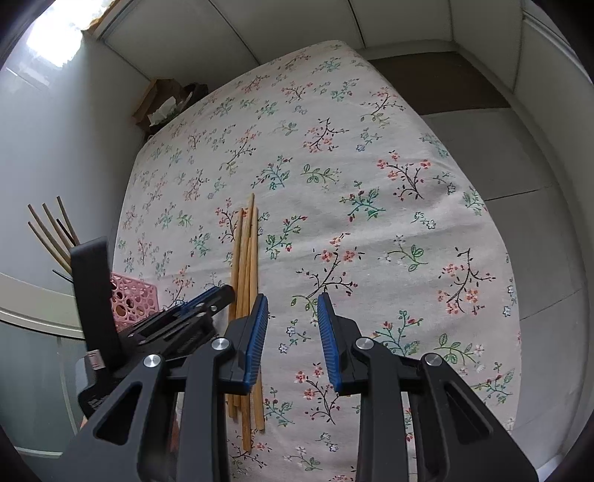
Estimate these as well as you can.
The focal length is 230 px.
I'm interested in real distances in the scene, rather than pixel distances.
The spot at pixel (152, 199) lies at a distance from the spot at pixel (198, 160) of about 4.9 inches.
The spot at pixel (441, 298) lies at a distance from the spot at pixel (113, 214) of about 28.8 inches.
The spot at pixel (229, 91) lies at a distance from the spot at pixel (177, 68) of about 21.3 inches.
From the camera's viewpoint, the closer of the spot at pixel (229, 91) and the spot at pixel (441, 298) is the spot at pixel (441, 298).
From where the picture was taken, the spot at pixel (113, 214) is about 19.8 inches away.
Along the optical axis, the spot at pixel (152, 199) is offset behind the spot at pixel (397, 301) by 7.9 inches.
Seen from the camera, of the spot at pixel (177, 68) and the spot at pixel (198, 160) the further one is the spot at pixel (177, 68).
